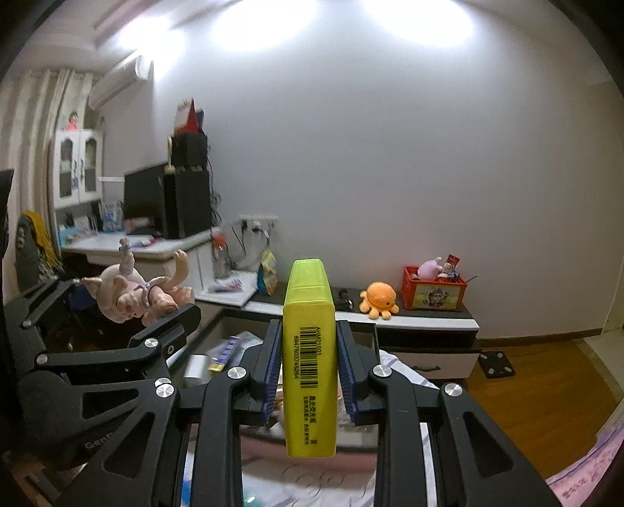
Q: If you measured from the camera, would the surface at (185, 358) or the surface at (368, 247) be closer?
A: the surface at (185, 358)
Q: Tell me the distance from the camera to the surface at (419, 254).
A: approximately 1.257 metres
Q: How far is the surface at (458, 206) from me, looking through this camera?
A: approximately 1.124 metres
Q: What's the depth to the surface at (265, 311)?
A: approximately 1.136 metres
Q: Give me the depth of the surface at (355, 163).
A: approximately 1.172 metres
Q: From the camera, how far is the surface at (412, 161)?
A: approximately 1.106 metres
